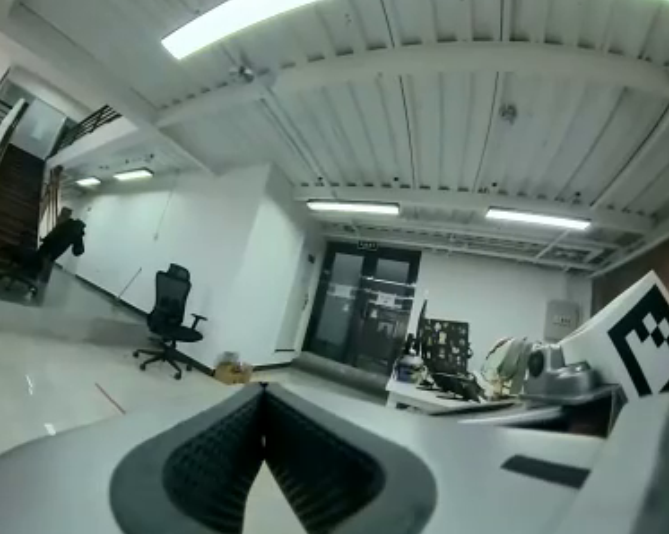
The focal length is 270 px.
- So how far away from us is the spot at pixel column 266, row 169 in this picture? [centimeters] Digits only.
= 332.4
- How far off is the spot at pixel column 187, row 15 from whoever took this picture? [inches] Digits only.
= 51.9
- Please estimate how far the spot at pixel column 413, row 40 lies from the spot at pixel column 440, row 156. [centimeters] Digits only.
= 134.9
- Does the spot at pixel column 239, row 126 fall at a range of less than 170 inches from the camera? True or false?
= true
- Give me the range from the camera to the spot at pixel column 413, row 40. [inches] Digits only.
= 60.8
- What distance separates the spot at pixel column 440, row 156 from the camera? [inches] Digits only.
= 107.6
